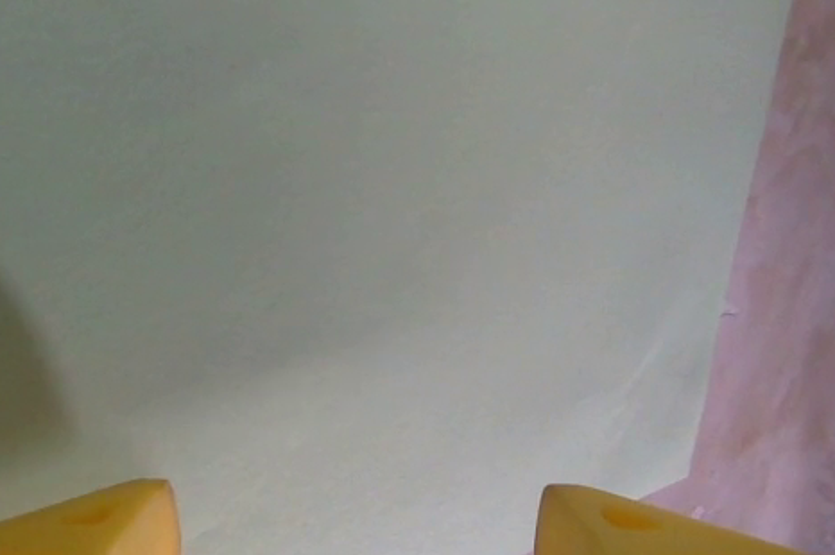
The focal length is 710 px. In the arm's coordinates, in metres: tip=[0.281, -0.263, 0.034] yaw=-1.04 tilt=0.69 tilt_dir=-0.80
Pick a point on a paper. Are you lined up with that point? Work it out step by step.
Paper: pixel (330, 183)
Where the gripper would land if it went straight down: (275, 450)
Gap right in the image ≈ 0.009 m
Gap up in the image ≈ 0.041 m
Image right, in the arm's axes = (cos(yaw), sin(yaw)) = (cos(-1.04), sin(-1.04)) = (0.506, -0.862)
Image up, in the arm's axes = (-sin(yaw), cos(yaw)) = (0.862, 0.506)
Move = gap right × image right + gap up × image up = 0.009 × (0.506, -0.862) + 0.041 × (0.862, 0.506) = (0.040, 0.013) m
New position = tip + move = (0.281, -0.263) + (0.040, 0.013) = (0.321, -0.250) m
Length of the move = √(0.040² + 0.013²) = 0.042 m
Lined up (within 0.02 m)? 0.042 ≥ 0.02, so no
